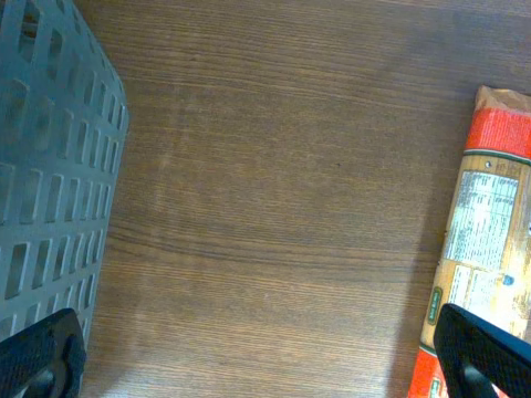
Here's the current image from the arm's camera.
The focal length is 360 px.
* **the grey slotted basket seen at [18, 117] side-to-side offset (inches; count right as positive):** -5
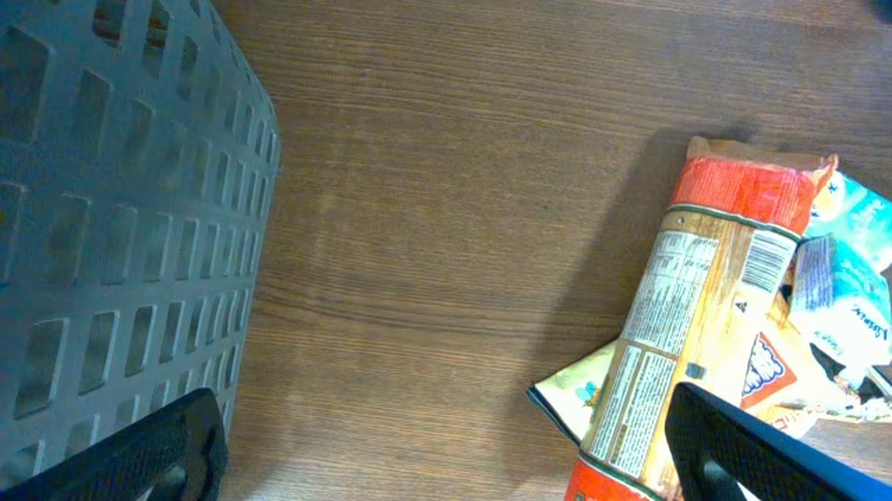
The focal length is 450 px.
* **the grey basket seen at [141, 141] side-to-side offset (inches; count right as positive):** -4
